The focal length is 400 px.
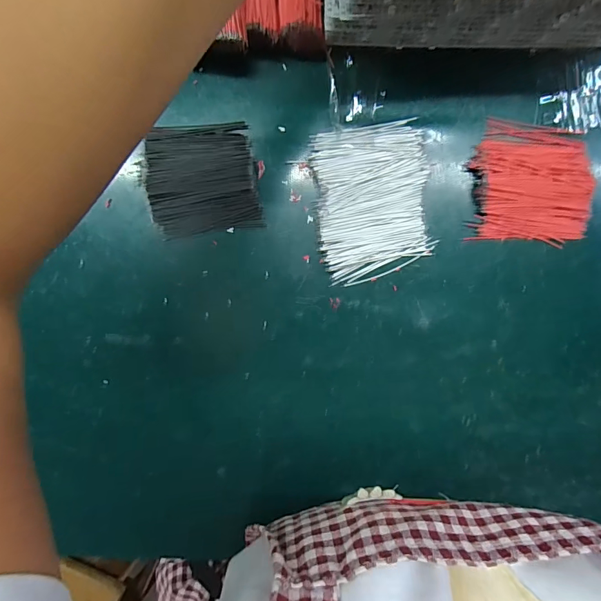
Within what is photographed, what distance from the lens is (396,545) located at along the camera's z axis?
0.195m

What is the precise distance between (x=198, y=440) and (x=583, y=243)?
0.359m

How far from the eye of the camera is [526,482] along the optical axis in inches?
13.22

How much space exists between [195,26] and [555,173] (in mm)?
290

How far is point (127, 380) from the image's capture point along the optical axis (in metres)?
0.332

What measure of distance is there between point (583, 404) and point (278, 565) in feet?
0.953

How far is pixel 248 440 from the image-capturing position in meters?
0.332

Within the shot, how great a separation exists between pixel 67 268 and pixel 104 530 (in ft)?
0.688

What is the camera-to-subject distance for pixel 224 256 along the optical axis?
0.329 m

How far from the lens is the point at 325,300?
1.081ft

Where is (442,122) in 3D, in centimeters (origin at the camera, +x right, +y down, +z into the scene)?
(11.6, -14.6, 32.7)

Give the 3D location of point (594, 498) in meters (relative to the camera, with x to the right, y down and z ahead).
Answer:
(0.245, 0.165, 0.332)

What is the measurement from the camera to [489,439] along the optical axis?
0.336 m

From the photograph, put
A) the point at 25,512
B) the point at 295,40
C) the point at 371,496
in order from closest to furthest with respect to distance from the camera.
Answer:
1. the point at 25,512
2. the point at 371,496
3. the point at 295,40

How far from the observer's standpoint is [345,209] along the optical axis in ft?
1.052

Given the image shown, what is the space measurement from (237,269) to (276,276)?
33 millimetres

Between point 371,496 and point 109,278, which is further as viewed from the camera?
point 109,278

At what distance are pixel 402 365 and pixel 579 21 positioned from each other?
285mm

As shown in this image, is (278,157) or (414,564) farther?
(278,157)

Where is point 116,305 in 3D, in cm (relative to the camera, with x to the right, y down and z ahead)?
(-15.0, 0.4, 32.5)

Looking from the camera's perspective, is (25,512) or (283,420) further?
(283,420)

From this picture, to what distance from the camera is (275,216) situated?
327mm

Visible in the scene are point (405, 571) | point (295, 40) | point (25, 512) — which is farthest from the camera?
point (295, 40)
